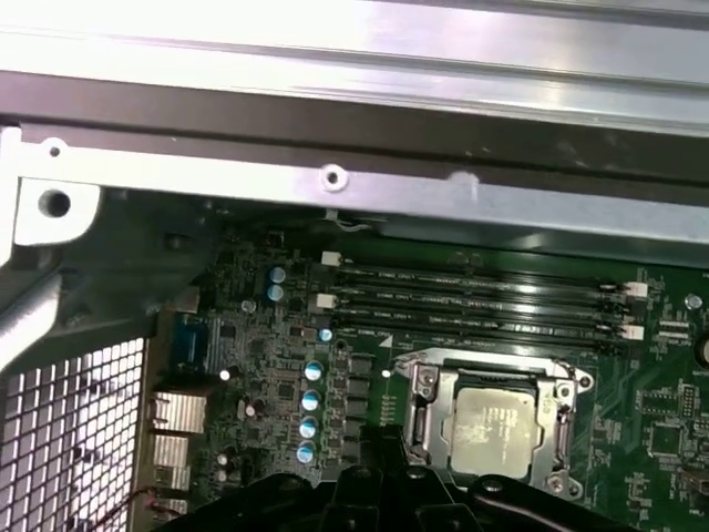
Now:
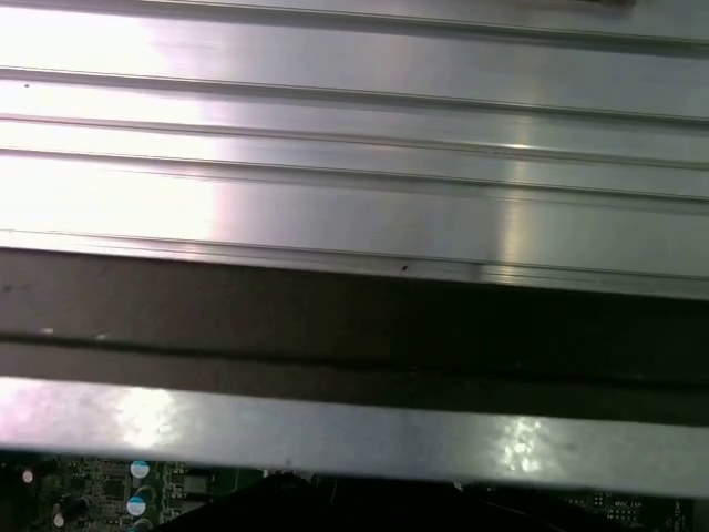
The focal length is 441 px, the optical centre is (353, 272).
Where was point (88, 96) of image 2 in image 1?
[252, 64]
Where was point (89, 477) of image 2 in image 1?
[265, 381]
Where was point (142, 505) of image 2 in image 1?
[314, 402]
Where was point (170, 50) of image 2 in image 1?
[323, 24]
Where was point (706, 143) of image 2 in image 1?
out of view
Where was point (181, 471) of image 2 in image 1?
[341, 378]
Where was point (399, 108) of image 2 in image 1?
[519, 79]
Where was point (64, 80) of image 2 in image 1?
[232, 49]
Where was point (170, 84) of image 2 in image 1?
[323, 54]
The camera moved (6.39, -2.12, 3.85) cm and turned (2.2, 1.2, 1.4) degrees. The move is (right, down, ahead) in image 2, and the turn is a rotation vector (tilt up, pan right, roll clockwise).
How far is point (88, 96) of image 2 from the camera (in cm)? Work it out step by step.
In image 1: (252, 64)
Lens distortion: small
Corrected for the turn = (252, 64) rotated by (-2.2, -1.2, -1.4) degrees = (239, 86)
Shift in x = 239 − 88 = 151 px
Pixels from centre = 239 − 353 = -114 px
Depth = (focal length × move right − pixels from centre × move ahead) ÷ shift = (441 × 6.39 − (-114) × 3.85) ÷ 151 = (2817.99 − (-438.9)) ÷ 151 = 3256.89 ÷ 151 = 21.6 cm
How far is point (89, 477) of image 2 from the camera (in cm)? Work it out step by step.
In image 1: (265, 381)
Lens distortion: small
Corrected for the turn = (265, 381) rotated by (-2.2, -1.2, -1.4) degrees = (257, 402)
Shift in x = 257 − 89 = 168 px
Pixels from centre = 257 − 353 = -96 px
Depth = (focal length × move right − pixels from centre × move ahead) ÷ shift = (441 × 6.39 − (-96) × 3.85) ÷ 168 = (2817.99 − (-369.6)) ÷ 168 = 3187.59 ÷ 168 = 19.0 cm
